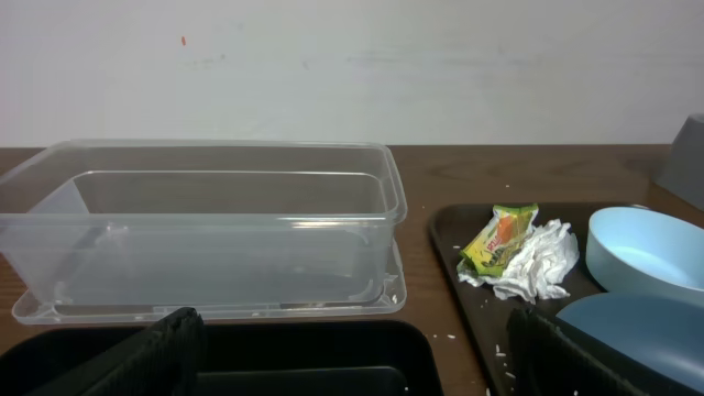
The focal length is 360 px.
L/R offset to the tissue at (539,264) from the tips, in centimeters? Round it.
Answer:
It comes to 17 cm right.
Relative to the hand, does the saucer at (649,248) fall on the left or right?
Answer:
That's right.
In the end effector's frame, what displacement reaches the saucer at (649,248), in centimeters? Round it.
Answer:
It's 31 cm right, 13 cm down and 24 cm forward in the gripper's frame.
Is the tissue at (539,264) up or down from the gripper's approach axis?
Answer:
In the tool frame, pointing straight at the tissue at (539,264) requires the gripper to move down.
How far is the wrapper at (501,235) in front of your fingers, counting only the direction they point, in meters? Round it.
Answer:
0.24 m or so.
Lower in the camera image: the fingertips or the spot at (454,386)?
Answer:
In the camera image, the spot at (454,386) appears lower than the fingertips.
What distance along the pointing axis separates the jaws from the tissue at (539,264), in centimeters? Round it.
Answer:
19 cm.
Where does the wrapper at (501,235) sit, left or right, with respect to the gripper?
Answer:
Right!
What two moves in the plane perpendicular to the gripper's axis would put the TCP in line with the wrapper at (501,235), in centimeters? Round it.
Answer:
It's 15 cm right and 12 cm down.
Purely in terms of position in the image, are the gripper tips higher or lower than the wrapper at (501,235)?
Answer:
The gripper tips are lower in the image.
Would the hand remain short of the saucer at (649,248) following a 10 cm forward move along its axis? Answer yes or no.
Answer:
Yes.
